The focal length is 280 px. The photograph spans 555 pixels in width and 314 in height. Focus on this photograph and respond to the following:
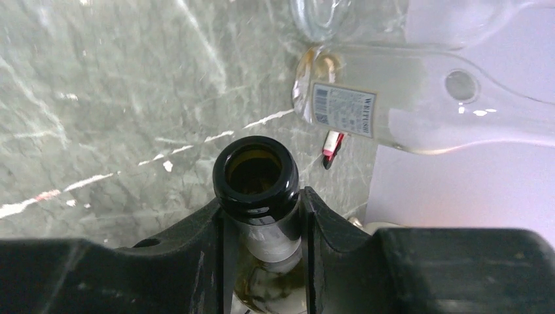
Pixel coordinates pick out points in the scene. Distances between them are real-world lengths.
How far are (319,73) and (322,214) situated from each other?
200mm

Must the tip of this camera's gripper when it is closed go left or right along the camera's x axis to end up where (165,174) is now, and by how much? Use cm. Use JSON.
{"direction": "left", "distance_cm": 7.7}

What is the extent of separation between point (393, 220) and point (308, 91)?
1.465 feet

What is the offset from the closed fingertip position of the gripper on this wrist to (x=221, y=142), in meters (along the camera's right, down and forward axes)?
(-0.045, -0.029, 0.086)

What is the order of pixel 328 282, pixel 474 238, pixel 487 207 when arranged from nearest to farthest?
pixel 474 238 < pixel 328 282 < pixel 487 207

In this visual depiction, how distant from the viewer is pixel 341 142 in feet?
1.42

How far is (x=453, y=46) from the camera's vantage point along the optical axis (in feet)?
0.72

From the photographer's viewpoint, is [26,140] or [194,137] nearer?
[26,140]

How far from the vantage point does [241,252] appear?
0.15 meters

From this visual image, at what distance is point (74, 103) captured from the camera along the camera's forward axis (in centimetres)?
14.5

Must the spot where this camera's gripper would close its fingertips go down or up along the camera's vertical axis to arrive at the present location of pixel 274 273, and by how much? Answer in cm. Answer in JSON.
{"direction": "down", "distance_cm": 4.5}

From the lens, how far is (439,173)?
527 mm

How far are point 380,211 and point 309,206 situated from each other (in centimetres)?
56.6

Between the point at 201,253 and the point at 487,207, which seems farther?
the point at 487,207

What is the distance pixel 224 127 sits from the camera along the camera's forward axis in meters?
0.23

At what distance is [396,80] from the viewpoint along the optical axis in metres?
0.23

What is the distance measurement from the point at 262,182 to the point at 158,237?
54 millimetres

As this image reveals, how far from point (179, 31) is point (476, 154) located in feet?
1.65

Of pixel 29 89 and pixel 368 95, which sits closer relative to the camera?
pixel 29 89

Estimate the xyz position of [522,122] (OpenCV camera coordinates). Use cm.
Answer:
(17.7, -2.4, 20.8)

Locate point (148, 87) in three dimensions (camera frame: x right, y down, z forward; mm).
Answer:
(-82, -42, 173)

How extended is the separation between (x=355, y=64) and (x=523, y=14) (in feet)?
1.07

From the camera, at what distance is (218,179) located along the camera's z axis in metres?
0.11

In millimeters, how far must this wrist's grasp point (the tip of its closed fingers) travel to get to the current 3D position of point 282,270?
44

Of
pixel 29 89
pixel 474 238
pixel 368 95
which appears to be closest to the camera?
pixel 474 238

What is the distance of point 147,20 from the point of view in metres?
0.16

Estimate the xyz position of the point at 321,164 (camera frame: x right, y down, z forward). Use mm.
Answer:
(54, 12, 396)
